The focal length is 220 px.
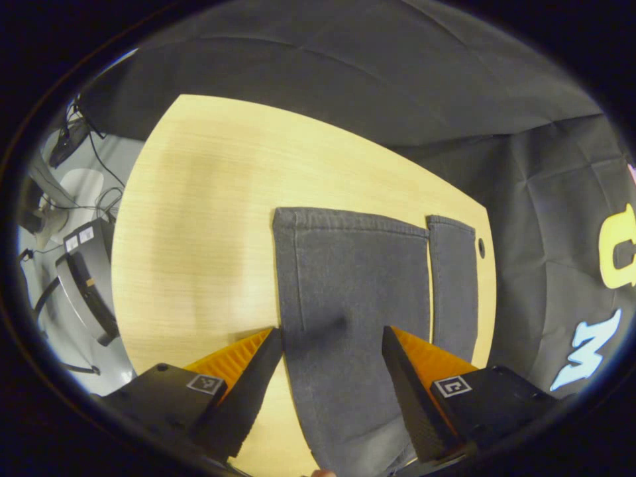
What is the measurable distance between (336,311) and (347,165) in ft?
0.652

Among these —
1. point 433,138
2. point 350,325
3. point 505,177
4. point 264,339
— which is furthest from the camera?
point 433,138

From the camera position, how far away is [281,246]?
0.186 m

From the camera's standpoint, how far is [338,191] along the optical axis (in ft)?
0.773

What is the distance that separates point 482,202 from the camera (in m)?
0.762

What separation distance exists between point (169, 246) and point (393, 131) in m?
1.066

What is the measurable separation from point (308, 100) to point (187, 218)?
77.5 cm

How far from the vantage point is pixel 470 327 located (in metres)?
0.333

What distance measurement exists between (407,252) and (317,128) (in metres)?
0.226

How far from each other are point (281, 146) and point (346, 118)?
756mm

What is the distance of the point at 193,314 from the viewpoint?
0.445 feet

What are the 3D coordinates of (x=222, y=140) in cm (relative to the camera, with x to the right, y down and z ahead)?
(-10.0, -11.2, 17.7)

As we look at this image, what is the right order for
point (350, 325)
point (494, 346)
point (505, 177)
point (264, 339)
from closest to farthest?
point (264, 339) < point (350, 325) < point (494, 346) < point (505, 177)

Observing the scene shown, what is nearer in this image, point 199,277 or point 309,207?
point 199,277

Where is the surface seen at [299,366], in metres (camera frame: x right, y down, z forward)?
(-0.019, 0.134, 0.160)

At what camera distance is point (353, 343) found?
19.2 centimetres

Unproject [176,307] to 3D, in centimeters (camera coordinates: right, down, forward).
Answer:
(-11.3, 6.0, 13.0)

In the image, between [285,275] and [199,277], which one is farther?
[285,275]

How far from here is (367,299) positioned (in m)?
0.216

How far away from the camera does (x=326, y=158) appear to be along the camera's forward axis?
0.783 feet

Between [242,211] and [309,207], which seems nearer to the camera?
[242,211]

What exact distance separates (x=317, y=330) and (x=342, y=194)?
0.556 ft

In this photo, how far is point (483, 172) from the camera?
78.6cm
